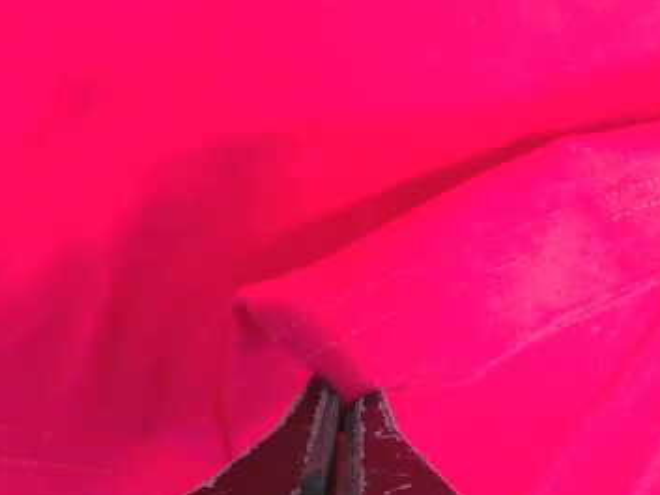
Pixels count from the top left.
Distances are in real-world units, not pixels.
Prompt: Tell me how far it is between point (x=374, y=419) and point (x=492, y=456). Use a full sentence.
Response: A string stretched from point (x=374, y=419) to point (x=492, y=456) would measure 4.8 in.

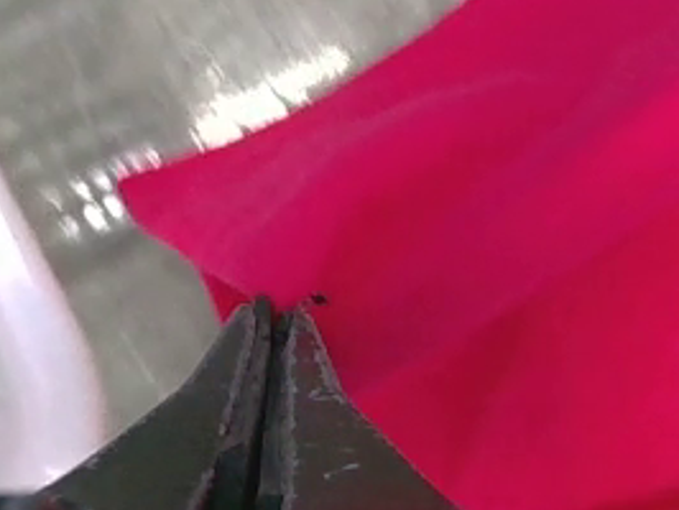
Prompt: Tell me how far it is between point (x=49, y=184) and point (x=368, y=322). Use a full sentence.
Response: A string stretched from point (x=49, y=184) to point (x=368, y=322) would measure 3.7 in.

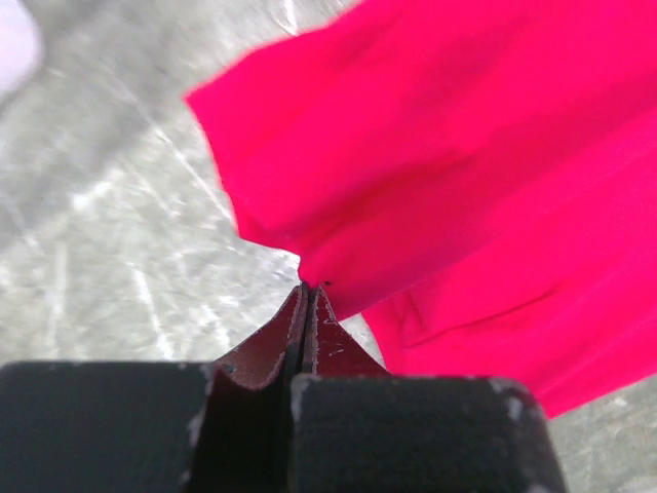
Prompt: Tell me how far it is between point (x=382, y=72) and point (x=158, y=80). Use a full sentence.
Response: A string stretched from point (x=382, y=72) to point (x=158, y=80) would measure 3.8 in.

